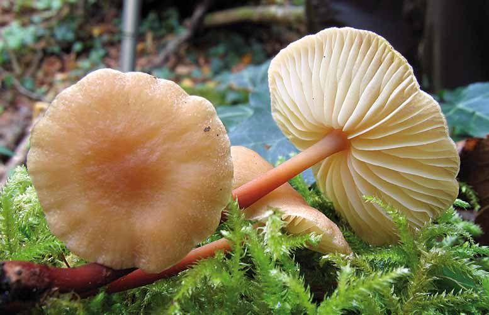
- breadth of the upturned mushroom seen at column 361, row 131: 3.8 cm
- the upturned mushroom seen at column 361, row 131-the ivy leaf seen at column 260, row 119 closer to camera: the upturned mushroom
